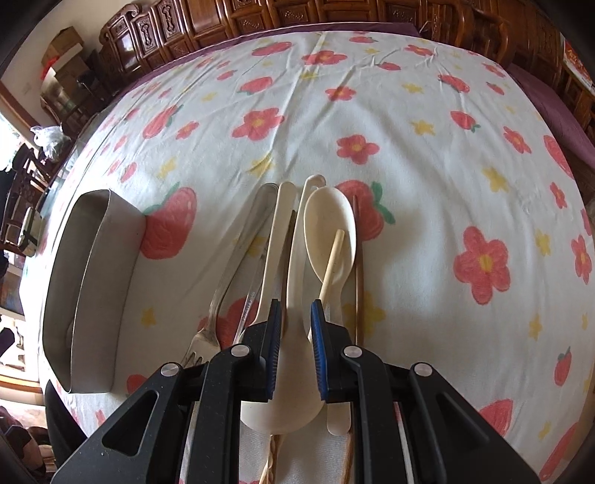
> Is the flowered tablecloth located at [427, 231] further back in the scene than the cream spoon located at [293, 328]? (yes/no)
yes
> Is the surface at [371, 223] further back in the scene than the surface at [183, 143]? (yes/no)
no
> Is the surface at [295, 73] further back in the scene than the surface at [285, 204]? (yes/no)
yes
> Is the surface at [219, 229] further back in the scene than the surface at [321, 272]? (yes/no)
yes
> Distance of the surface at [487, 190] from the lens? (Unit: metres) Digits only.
0.137
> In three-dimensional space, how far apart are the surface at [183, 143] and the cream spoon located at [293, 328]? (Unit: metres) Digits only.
0.248
